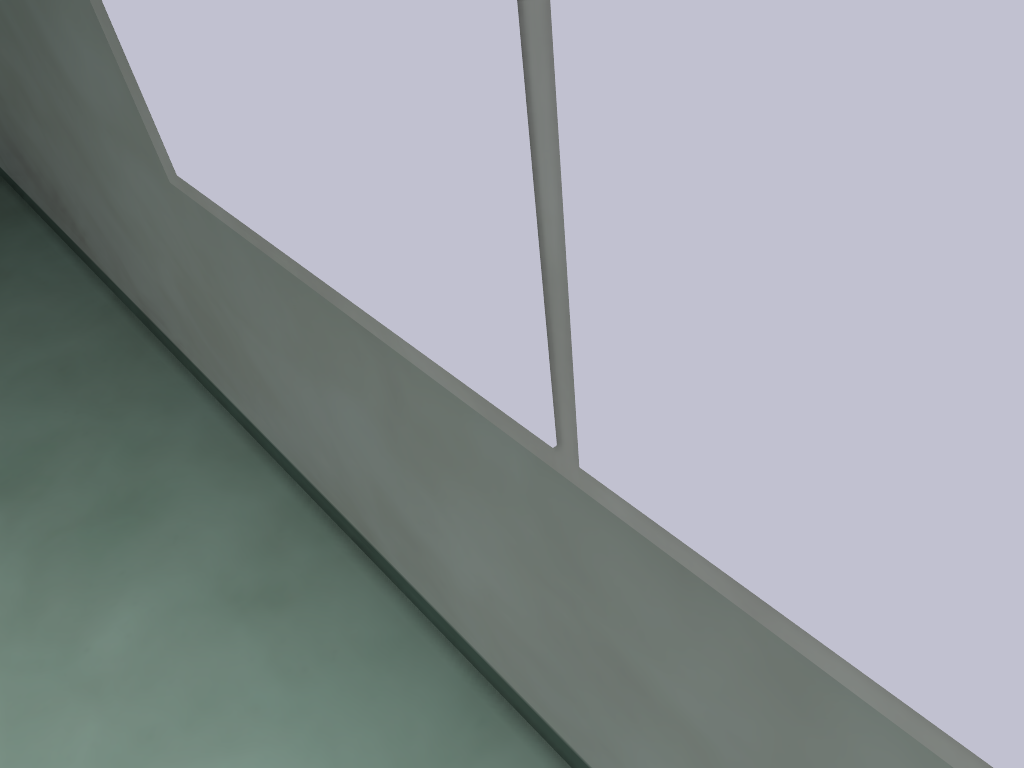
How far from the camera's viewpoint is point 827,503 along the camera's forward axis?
581mm

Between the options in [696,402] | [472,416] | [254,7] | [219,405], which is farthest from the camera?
[219,405]

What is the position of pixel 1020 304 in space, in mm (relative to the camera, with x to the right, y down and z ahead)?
(251, -39, 395)

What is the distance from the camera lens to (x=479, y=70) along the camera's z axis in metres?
0.618

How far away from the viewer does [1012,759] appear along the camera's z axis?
57.7 cm

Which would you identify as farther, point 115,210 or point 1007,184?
point 115,210

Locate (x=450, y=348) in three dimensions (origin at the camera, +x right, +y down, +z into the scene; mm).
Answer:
(-72, -42, 935)

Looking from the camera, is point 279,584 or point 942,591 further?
point 279,584

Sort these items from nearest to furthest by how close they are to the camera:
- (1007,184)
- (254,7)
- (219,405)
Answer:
(1007,184) < (254,7) < (219,405)

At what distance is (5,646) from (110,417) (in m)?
0.860

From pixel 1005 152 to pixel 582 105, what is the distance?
0.273 m

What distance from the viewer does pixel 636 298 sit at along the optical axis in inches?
24.48

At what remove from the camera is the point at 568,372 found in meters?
0.772

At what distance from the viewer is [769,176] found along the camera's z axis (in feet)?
1.532

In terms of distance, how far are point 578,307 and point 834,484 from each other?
0.252 m

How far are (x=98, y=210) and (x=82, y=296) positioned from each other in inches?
36.64

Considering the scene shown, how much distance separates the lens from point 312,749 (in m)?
1.868

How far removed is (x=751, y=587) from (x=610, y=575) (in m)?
0.373

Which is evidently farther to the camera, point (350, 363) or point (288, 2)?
point (350, 363)

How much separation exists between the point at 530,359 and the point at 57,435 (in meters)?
2.502

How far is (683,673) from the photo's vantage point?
1.064 m

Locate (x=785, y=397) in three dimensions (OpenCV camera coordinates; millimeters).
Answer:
(190, 9, 555)

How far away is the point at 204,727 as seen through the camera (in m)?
1.933
